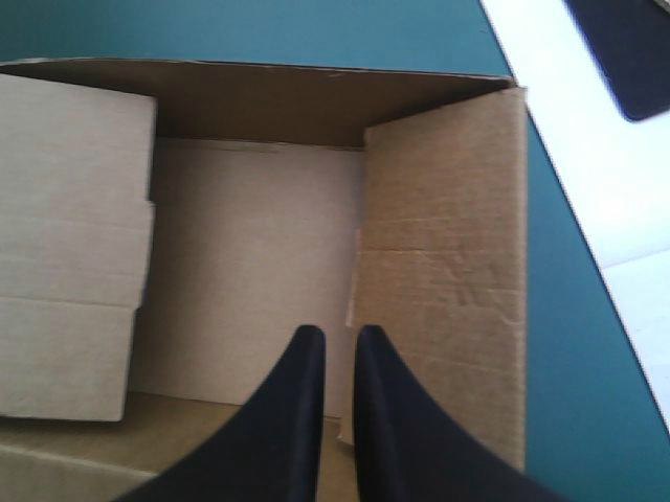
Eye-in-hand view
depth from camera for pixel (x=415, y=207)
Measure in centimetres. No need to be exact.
Depth: 27 centimetres.
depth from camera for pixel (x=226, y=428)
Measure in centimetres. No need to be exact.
Depth: 8 centimetres.
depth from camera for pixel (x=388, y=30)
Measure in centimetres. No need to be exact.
Depth: 37 centimetres.
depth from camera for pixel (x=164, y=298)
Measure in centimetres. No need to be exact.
Depth: 35 centimetres.
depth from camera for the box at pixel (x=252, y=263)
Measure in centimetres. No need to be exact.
Depth: 35 centimetres.
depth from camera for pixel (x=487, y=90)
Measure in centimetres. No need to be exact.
Depth: 24 centimetres.
